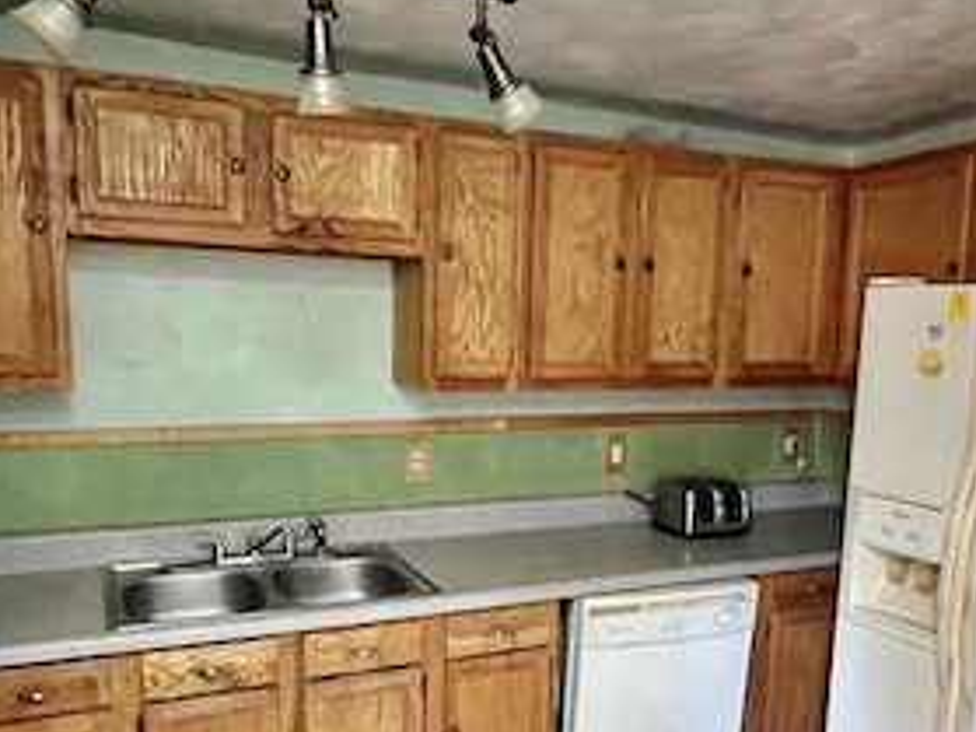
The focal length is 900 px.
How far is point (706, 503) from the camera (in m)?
3.273
